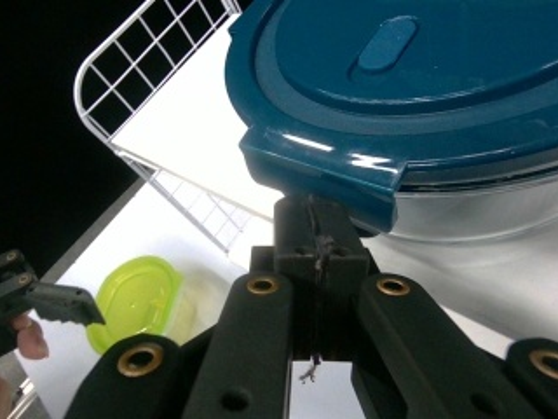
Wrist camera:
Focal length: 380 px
Question: I want to know how far the yellow-green lid near <135, 302> is from the dark blue lid near <457, 79>.
Answer: Best guess: 35.8 cm.

Question: Pick the farther one: the yellow-green lid near <135, 302> or the dark blue lid near <457, 79>.
Answer: The yellow-green lid is the farther one.

Question: How much distance separates the camera from point <285, 287>?
Answer: 7.2 cm.

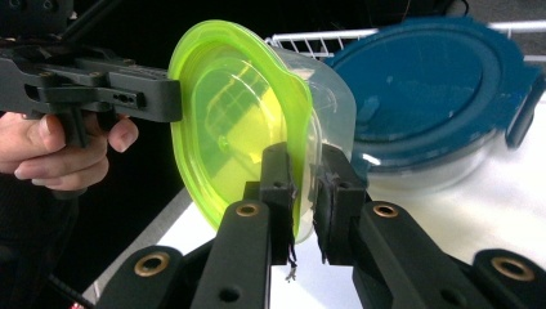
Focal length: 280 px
Question: I want to know how far point <113, 251> is from the blue-lidded container near <425, 84>.
Answer: Best guess: 162.4 cm.

Question: Pick the farther one: point <27, 77> or the blue-lidded container near <425, 84>.
Answer: The blue-lidded container near <425, 84> is the farther one.

Question: How much distance separates the camera from point <187, 14>?
Answer: 117.2 cm.

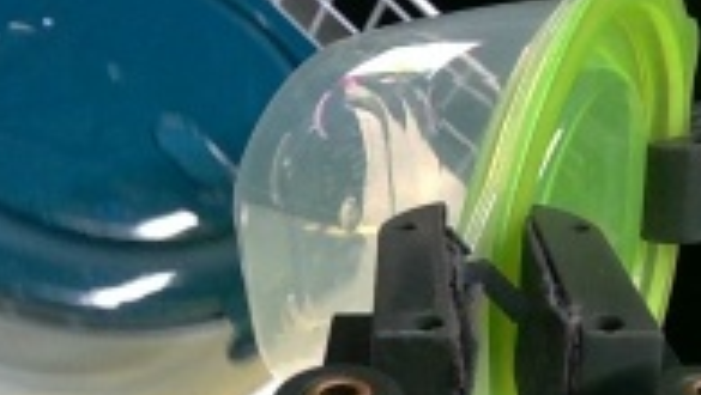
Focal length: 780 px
Question: I want to know how far point <77, 62> is from point <612, 360>.
Answer: Best guess: 19.6 cm.

Question: Pick the farther one: point <620, 199> or point <400, 253>.
Answer: Point <620, 199> is the farther one.

Question: How much distance separates the camera from point <648, 109>?
Answer: 17.1 cm.

